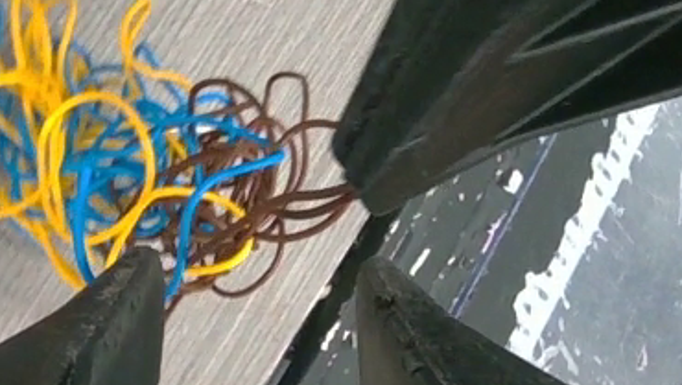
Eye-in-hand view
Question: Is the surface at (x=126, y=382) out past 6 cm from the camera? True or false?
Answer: True

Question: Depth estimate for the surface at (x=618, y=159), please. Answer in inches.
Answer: Approximately 17.8 in.

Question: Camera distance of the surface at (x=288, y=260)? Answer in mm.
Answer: Somewhere near 329 mm.

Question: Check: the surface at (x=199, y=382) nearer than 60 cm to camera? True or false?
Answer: True

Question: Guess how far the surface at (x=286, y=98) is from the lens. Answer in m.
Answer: I'd estimate 0.316 m.

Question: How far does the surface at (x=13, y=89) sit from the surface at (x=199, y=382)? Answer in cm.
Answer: Just about 13.7 cm.

